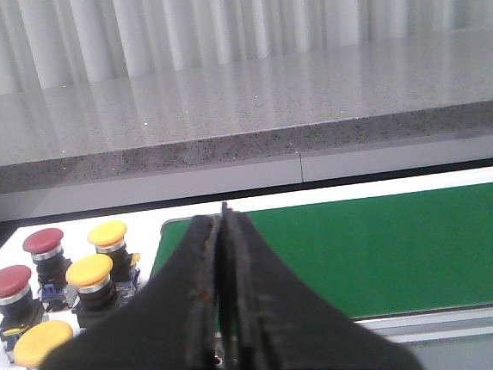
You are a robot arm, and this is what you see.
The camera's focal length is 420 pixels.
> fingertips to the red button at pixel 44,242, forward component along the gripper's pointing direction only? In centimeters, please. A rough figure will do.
~26cm
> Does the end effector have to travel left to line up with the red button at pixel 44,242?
Yes
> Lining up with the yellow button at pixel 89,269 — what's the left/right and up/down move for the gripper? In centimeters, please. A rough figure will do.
Left: 10cm, down: 15cm
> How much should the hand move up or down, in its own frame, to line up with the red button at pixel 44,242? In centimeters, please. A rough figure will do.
Down: 16cm
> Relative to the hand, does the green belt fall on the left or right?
Right
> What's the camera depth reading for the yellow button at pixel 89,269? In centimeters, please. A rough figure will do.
~36cm
